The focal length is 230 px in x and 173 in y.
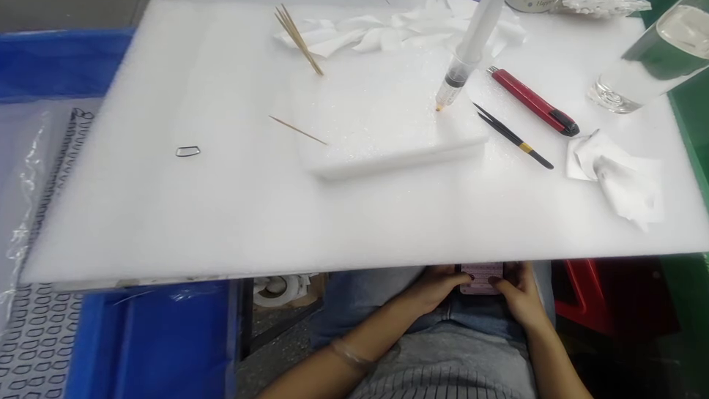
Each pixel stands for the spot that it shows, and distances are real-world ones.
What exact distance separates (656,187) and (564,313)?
23.61 inches

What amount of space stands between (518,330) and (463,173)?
12.49 inches

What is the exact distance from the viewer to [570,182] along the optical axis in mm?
165

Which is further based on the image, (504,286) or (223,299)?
(223,299)

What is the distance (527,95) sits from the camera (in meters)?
0.19

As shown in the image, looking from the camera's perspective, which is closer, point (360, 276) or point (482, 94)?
point (482, 94)

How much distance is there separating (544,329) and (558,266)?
0.34m

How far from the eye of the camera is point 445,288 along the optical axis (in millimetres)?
290

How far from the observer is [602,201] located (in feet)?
0.50

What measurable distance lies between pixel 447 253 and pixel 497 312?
0.23 m

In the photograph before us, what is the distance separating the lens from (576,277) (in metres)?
0.40

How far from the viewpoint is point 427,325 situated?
307 mm

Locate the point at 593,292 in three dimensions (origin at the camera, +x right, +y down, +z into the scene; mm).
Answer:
(495, 277, 360)

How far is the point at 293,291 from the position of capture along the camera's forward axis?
0.81m

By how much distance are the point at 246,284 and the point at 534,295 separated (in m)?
0.51

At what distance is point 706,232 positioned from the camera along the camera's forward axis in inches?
4.47

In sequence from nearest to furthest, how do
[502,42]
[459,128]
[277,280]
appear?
[459,128] → [502,42] → [277,280]

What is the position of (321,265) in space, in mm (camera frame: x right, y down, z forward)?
(-24, 73, 226)

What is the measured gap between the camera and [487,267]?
31.6cm

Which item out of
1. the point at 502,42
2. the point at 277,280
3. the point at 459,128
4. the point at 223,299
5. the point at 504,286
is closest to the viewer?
the point at 459,128

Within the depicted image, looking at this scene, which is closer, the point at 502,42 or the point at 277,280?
the point at 502,42

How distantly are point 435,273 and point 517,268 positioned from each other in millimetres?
129

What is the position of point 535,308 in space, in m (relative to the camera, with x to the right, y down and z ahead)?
(0.223, 0.193, 0.245)
